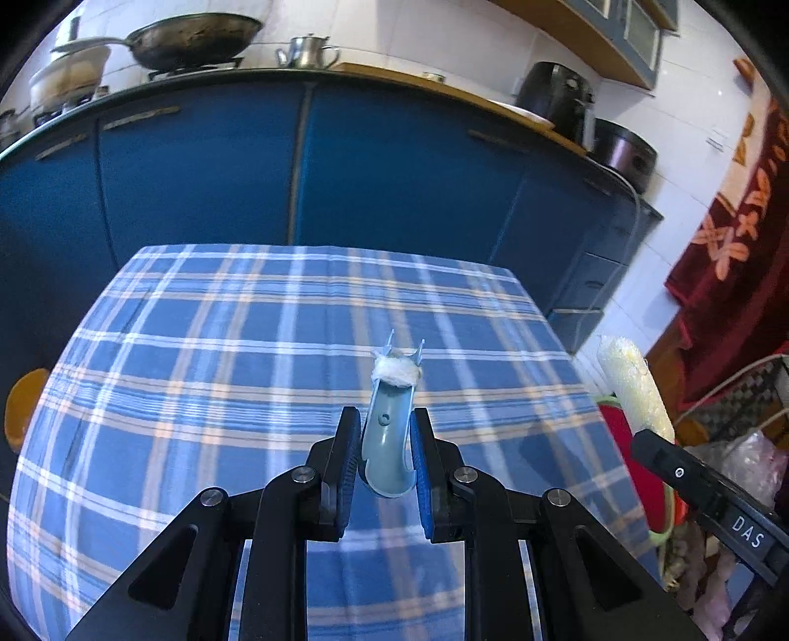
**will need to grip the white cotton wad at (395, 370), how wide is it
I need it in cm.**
~1.4 cm

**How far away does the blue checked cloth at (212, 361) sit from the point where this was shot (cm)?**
~21.5 cm

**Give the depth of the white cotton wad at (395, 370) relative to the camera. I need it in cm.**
~13.1 cm

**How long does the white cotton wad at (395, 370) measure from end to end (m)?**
~0.020 m

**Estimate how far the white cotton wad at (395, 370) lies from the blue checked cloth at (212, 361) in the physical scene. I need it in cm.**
~16.7 cm

